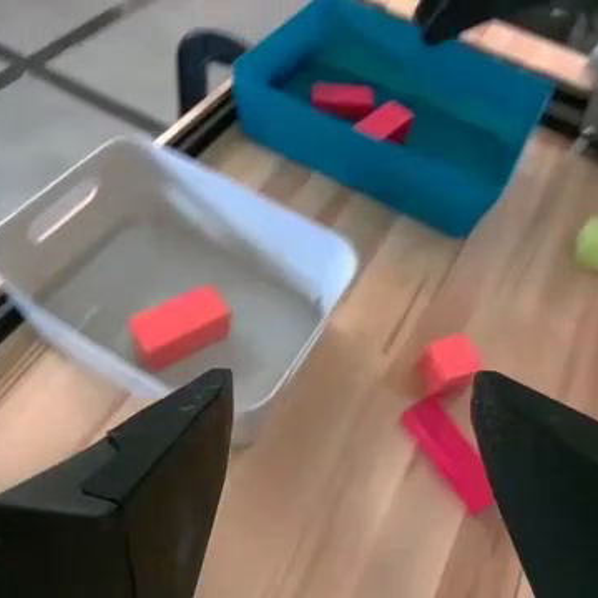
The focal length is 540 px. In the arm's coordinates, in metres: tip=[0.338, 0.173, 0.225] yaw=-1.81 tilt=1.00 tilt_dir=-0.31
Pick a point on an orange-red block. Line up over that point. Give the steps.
Orange-red block: at (183, 324)
Spot straight below the gripper: (286, 593)
Gap right in the picture ≈ -0.074 m
Gap up in the picture ≈ 0.149 m
Picture right, in the arm's axes = (cos(yaw), sin(yaw)) = (cos(-1.81), sin(-1.81)) = (-0.237, -0.972)
Picture up, in the arm's axes = (-sin(yaw), cos(yaw)) = (0.972, -0.237)
Move = gap right × picture right + gap up × picture up = -0.074 × (-0.237, -0.972) + 0.149 × (0.972, -0.237) = (0.162, 0.037) m
Target = tip + move = (0.338, 0.173) + (0.162, 0.037) = (0.500, 0.210) m
Length of the move = √(0.162² + 0.037²) = 0.166 m
Lined up already (within 0.02 m)? 0.166 ≥ 0.02, so no
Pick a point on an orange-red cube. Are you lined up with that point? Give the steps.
Orange-red cube: at (449, 364)
Spot straight below the gripper: (286, 593)
Gap right in the picture ≈ 0.102 m
Gap up in the picture ≈ 0.134 m
Picture right, in the arm's axes = (cos(yaw), sin(yaw)) = (cos(-1.81), sin(-1.81)) = (-0.237, -0.972)
Picture up, in the arm's axes = (-sin(yaw), cos(yaw)) = (0.972, -0.237)
Move = gap right × picture right + gap up × picture up = 0.102 × (-0.237, -0.972) + 0.134 × (0.972, -0.237) = (0.106, -0.131) m
Target = tip + move = (0.338, 0.173) + (0.106, -0.131) = (0.444, 0.042) m
Length of the move = √(0.106² + (-0.131)²) = 0.169 m
Lined up (within 0.02 m)? 0.169 ≥ 0.02, so no
